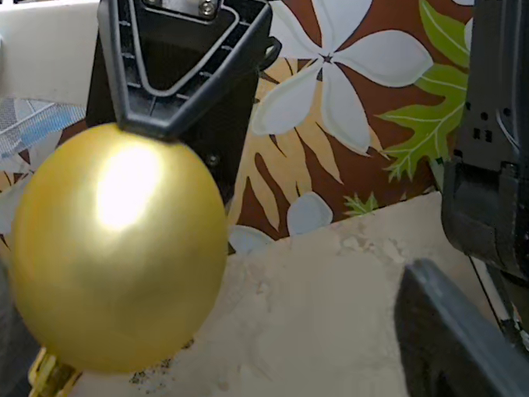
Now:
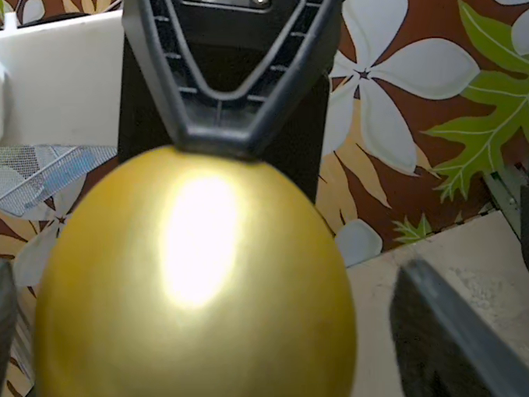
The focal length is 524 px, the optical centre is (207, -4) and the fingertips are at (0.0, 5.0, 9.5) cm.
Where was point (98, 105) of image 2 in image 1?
[74, 73]
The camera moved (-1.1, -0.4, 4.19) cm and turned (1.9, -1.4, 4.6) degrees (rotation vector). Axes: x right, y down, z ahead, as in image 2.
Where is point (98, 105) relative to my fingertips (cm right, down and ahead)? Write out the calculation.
Match in image 1: (74, 73)
Lens distortion: small
Corrected for the turn = (74, 73) rotated by (-1.9, 1.4, -4.6) degrees = (94, 100)
Shift in y = 100 - 105 = -5 px, too small to triangulate
Depth by eye ≈ 18.6 cm
Right of the camera ≈ -3.9 cm
Down from the camera ≈ 3.6 cm
From the fingertips = (right, down, depth) - fingertips = (-3.9, 3.6, 18.6) - (0.0, 5.0, 9.5) = (-3.9, -1.4, 9.1) cm
Would closing now pinch that exact spot? no
